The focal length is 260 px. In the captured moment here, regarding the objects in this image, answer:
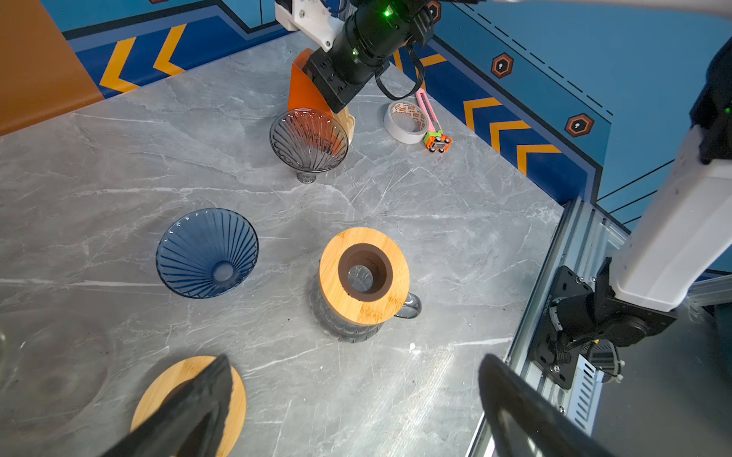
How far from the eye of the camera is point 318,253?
383 mm

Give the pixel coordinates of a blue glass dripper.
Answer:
[208, 253]

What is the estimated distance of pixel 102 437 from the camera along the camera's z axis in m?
0.25

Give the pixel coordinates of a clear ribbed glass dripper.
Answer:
(309, 140)

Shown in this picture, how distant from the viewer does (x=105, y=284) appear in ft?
0.99

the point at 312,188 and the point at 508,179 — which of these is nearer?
the point at 312,188

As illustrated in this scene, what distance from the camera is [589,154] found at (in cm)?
54.4

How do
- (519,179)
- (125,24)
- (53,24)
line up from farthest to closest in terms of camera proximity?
(519,179)
(125,24)
(53,24)

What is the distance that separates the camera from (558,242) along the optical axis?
1.712 ft

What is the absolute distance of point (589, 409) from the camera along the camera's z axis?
0.39m

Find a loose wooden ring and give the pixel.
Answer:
(237, 399)

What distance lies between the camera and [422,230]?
449 mm

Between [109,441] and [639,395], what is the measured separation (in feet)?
2.38

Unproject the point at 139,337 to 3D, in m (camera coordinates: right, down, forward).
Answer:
(-0.244, 0.121, 0.288)

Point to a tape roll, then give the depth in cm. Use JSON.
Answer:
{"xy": [408, 120], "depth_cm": 56.2}

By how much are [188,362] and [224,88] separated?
42.7 cm

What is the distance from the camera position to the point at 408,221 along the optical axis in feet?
1.47

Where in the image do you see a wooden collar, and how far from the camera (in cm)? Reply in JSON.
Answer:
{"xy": [364, 272], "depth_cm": 29.6}

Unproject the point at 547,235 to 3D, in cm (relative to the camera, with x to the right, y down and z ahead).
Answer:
(39.1, 2.2, 52.2)

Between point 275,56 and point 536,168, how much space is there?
2.147 ft

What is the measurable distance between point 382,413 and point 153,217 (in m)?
0.38

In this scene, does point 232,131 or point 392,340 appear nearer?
point 392,340
